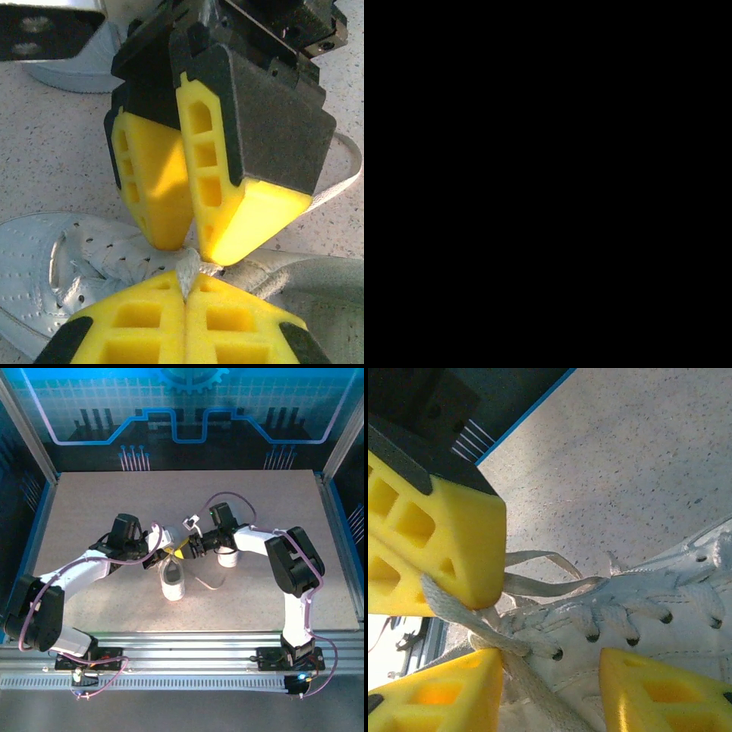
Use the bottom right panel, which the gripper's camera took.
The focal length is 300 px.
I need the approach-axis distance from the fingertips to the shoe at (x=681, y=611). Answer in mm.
8 mm

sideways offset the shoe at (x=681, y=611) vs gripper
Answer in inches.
1.6 in right

